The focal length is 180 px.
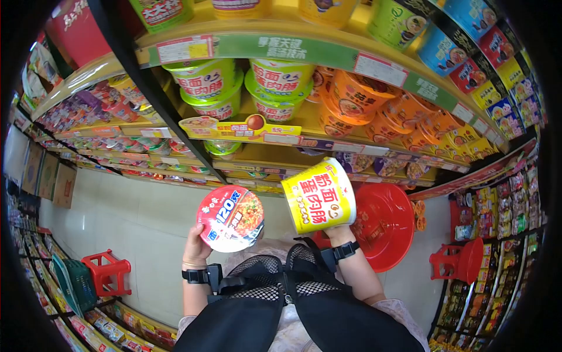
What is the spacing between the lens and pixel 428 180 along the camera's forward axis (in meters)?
0.752

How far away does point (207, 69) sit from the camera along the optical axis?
243 mm

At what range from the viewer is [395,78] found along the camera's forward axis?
206mm

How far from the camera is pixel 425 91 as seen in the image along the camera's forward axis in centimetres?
20.7

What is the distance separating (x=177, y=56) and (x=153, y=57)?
0.049 meters

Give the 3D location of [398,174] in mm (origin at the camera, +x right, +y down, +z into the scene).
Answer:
(573, 28, 719)

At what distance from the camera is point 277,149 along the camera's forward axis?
67.0 centimetres

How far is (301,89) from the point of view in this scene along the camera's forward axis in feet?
1.107

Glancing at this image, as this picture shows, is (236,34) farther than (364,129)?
No

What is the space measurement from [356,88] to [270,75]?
142mm

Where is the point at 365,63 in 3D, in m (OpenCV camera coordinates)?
(0.120, -0.146, 0.197)

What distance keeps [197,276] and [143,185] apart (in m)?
1.521

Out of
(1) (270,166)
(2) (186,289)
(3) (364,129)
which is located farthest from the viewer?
(1) (270,166)

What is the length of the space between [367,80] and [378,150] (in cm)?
27.5

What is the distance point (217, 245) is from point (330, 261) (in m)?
0.268

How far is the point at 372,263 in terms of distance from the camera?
32.93 inches

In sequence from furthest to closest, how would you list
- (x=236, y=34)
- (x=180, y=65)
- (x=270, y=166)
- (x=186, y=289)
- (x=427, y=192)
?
1. (x=427, y=192)
2. (x=270, y=166)
3. (x=186, y=289)
4. (x=180, y=65)
5. (x=236, y=34)

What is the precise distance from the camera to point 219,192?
382mm

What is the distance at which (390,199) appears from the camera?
1.006 metres

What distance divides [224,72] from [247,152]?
422mm

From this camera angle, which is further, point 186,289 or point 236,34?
point 186,289

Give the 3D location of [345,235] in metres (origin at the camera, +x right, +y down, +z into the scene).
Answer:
(0.163, 0.161, 0.395)

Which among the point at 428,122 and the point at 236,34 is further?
the point at 428,122
